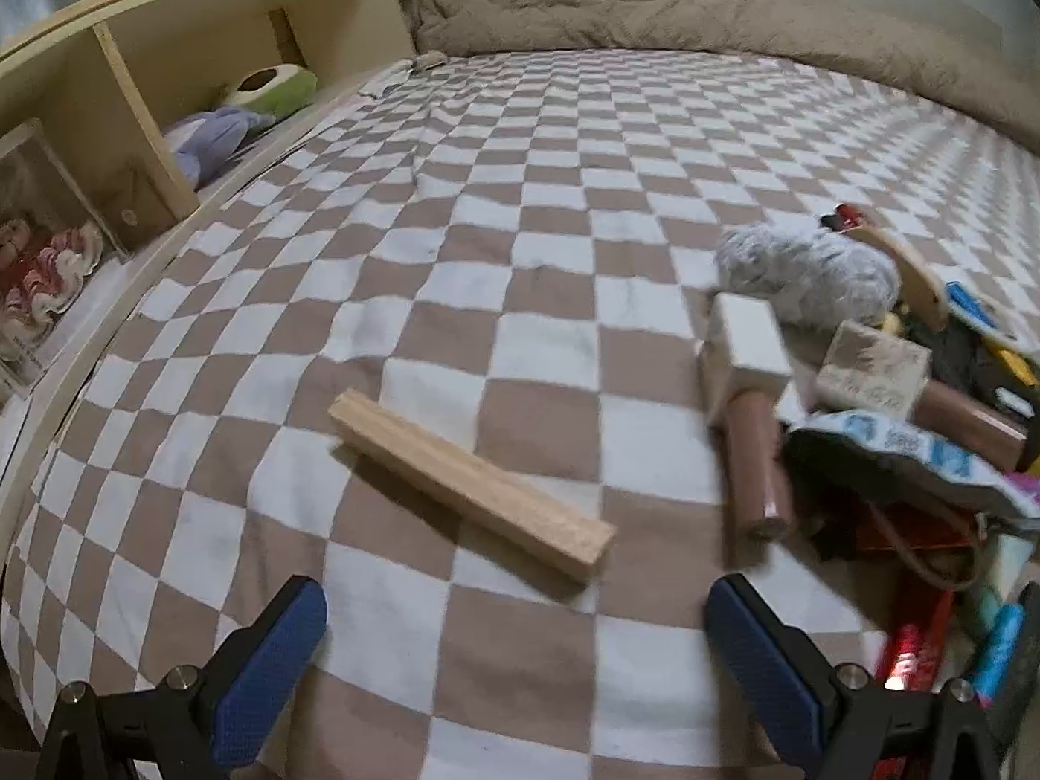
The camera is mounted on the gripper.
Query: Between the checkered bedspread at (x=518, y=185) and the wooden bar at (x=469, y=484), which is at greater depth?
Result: the checkered bedspread
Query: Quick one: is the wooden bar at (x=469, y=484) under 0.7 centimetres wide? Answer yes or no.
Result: no
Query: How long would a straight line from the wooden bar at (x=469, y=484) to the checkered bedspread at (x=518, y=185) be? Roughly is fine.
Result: around 9 inches
